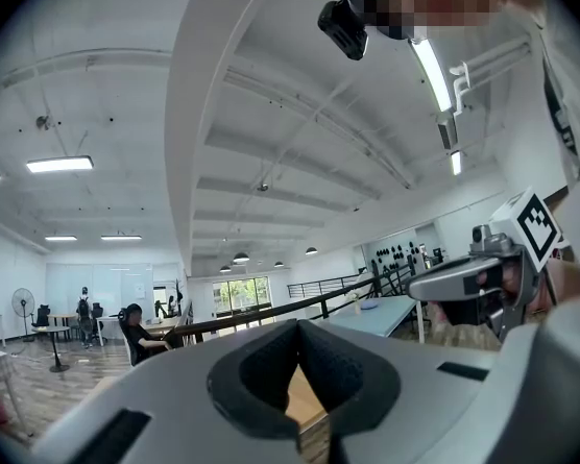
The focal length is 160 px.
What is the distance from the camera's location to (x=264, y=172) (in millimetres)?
3683

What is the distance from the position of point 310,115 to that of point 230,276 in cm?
668.2

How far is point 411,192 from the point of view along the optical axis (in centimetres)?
472.6

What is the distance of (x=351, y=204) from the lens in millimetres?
6277

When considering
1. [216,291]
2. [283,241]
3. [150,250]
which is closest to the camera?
[150,250]

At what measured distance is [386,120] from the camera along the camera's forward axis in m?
2.29

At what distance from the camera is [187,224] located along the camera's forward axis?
1950 millimetres

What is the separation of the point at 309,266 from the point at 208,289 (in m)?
4.80

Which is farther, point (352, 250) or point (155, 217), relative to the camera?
point (352, 250)

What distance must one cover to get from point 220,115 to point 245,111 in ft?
1.30

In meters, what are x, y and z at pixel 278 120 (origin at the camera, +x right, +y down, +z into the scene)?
(-0.212, -1.885, 2.368)

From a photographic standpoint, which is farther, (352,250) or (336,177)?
(352,250)

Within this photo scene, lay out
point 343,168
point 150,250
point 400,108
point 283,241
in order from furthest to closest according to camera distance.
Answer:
point 283,241, point 150,250, point 343,168, point 400,108

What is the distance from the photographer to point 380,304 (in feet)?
5.63

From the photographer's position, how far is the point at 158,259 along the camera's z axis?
465.1 cm

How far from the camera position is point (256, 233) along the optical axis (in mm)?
6740

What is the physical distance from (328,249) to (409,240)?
3508 mm

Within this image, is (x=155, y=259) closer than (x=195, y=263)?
Yes

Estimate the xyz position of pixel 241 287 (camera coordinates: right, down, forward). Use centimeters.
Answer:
(-222.0, 249.9, 676.4)

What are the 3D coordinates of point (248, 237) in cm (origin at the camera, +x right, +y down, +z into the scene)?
(-175.8, 21.6, 661.2)

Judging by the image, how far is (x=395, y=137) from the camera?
2672mm

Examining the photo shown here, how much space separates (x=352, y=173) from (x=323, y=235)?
346.1 cm

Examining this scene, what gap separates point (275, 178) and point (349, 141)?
198.5 cm
